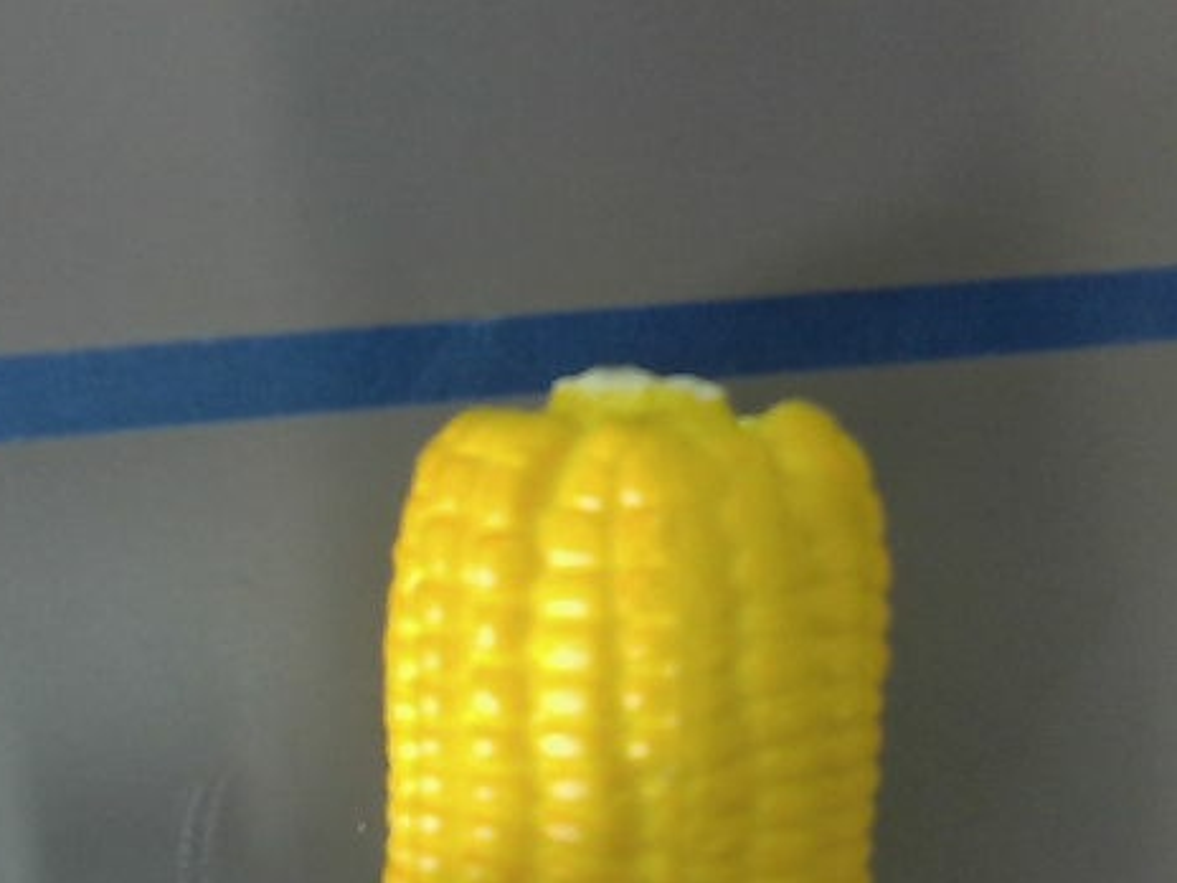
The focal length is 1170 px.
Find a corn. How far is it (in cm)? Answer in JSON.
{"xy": [635, 640], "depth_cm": 10.5}
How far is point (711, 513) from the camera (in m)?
0.107
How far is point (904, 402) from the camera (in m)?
0.154
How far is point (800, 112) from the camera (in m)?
0.148
